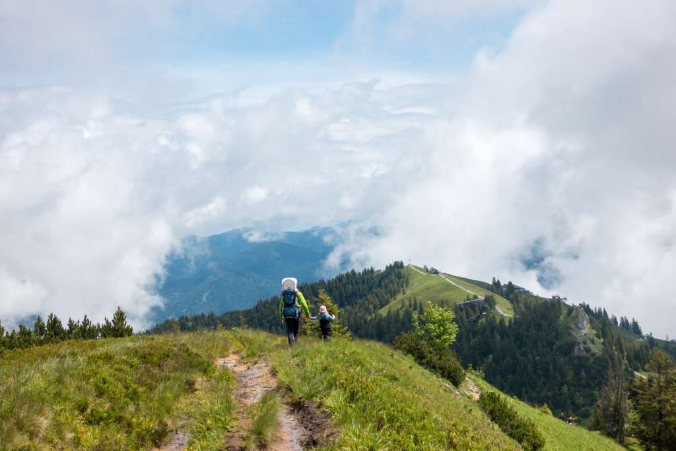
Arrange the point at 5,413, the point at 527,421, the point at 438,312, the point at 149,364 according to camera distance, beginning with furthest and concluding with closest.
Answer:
the point at 438,312
the point at 527,421
the point at 149,364
the point at 5,413

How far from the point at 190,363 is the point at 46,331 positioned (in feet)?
78.8

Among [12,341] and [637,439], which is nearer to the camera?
[12,341]

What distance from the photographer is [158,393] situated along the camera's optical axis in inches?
458

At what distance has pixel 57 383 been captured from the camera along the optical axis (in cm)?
1006

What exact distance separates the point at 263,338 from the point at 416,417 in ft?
46.6

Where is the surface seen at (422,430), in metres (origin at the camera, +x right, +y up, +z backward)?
(2.00, -4.88, -9.49)

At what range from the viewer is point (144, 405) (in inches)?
422

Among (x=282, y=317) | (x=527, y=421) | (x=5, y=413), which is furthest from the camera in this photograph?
(x=527, y=421)

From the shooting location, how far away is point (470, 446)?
9539 millimetres

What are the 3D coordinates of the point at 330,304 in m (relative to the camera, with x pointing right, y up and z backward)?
(-1.05, -10.97, -55.38)

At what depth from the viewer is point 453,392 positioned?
25.7 metres

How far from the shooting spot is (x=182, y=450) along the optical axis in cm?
916

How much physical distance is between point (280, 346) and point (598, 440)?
36121 millimetres

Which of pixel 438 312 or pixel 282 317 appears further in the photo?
pixel 438 312

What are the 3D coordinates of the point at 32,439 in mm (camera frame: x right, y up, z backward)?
(-5923, -4149, -7754)

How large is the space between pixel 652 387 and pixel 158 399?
74.3 metres

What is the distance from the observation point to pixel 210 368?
15.3 metres

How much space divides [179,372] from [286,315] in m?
6.27

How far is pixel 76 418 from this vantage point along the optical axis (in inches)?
357

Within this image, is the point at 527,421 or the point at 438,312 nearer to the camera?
the point at 527,421

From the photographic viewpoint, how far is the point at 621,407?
7344 cm

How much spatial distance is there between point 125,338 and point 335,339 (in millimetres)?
10613
